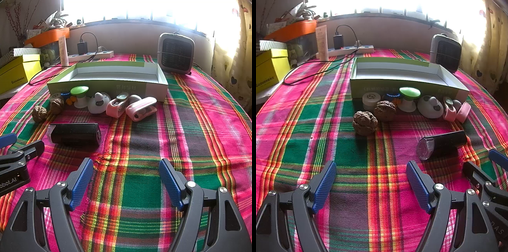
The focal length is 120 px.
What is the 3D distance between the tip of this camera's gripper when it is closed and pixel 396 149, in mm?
33

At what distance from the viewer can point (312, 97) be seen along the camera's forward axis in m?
0.201

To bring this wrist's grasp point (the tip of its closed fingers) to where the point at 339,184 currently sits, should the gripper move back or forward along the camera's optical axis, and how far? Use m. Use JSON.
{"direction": "back", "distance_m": 0.025}

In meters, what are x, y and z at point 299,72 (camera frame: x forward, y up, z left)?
(0.305, 0.188, 0.272)

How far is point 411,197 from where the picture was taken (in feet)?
0.326

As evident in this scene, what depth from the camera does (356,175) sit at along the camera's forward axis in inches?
4.44

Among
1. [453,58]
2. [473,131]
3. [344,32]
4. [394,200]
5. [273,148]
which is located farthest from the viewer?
[344,32]

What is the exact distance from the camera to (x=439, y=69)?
29.8 centimetres

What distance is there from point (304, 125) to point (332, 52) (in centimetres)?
42.0

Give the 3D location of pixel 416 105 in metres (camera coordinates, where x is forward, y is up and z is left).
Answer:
(0.198, 0.036, -0.060)

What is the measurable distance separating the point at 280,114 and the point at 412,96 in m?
0.236

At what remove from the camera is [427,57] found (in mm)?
498

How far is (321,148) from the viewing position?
12.9 cm

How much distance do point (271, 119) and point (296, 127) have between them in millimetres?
82

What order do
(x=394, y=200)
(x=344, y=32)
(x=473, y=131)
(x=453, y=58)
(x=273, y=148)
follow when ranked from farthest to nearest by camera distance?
(x=344, y=32) > (x=453, y=58) > (x=473, y=131) > (x=273, y=148) > (x=394, y=200)

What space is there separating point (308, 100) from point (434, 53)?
39.9cm

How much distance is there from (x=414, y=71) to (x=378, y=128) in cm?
24.0

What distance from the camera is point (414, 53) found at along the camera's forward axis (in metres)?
0.530

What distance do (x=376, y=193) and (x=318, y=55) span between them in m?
0.548

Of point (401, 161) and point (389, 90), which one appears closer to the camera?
point (401, 161)

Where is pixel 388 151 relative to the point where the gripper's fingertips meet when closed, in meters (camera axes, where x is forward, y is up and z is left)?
(0.006, 0.012, -0.019)

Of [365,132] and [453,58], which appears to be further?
[453,58]

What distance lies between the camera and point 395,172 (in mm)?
117

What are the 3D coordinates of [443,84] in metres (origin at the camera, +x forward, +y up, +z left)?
(0.274, 0.110, -0.165)

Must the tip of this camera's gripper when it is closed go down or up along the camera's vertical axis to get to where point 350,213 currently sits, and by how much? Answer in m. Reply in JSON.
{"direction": "down", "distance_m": 0.039}

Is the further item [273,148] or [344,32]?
[344,32]

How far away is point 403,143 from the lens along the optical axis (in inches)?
5.65
